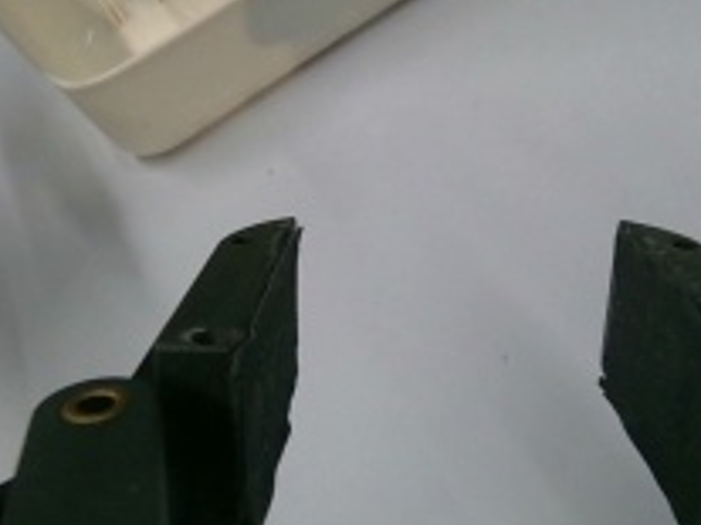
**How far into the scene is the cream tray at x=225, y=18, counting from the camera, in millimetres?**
Estimated at 273 millimetres.

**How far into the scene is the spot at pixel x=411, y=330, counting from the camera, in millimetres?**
Estimated at 224 millimetres.

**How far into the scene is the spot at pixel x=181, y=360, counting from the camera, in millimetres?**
Estimated at 71 millimetres.

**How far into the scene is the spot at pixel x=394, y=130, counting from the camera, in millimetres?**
Estimated at 278 millimetres.

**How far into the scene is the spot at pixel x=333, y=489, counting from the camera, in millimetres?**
Estimated at 203 millimetres.

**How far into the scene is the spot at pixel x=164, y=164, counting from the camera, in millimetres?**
Estimated at 313 millimetres.

